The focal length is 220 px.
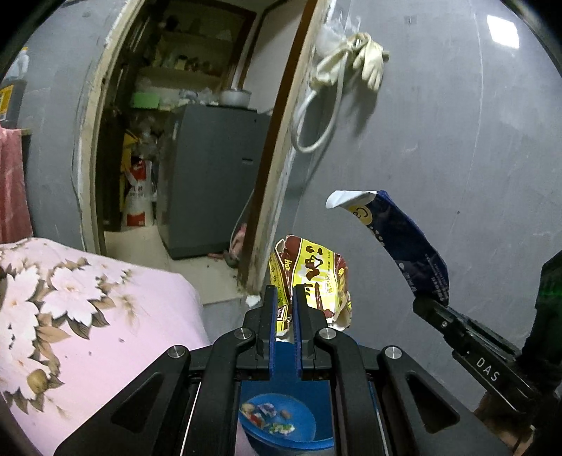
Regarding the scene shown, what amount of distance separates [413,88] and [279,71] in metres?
0.913

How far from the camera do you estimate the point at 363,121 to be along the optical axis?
0.635 m

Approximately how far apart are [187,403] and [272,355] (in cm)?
3.6

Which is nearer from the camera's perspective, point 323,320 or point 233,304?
point 323,320

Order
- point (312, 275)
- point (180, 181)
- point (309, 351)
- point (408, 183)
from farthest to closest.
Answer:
point (180, 181), point (408, 183), point (312, 275), point (309, 351)

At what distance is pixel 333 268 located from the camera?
0.140 metres

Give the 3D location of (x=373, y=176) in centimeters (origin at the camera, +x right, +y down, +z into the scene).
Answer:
(29.4, -19.4, 63.4)

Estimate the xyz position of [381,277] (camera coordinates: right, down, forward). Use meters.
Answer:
(0.318, 0.131, 0.626)

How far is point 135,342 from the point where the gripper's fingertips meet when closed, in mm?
200

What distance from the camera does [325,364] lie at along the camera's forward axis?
66 millimetres

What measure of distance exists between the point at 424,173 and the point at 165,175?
1.207 metres

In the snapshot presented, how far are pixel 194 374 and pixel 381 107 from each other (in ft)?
2.574

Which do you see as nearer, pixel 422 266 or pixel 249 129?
pixel 422 266

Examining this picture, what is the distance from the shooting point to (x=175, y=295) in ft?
0.968

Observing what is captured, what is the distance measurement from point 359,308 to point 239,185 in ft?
2.864

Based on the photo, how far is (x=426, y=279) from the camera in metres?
0.139

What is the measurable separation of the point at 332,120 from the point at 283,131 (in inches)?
7.65

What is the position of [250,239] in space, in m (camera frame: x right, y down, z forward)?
(-0.143, 0.012, 0.988)

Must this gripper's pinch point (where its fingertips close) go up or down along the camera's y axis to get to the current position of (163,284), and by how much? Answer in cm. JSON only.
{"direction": "down", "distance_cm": 4.2}

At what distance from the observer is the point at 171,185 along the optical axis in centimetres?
93.1

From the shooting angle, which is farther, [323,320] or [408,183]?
[408,183]

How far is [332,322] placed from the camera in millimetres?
121

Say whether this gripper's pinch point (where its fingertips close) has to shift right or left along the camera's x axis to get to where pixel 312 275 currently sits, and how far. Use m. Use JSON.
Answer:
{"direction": "right", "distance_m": 0.019}

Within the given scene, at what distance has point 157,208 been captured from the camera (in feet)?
4.380

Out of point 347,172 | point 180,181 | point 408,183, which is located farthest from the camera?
point 180,181

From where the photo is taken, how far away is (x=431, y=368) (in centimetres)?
45.3

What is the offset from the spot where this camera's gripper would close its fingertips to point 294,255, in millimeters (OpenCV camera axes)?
(8, -23, 2)
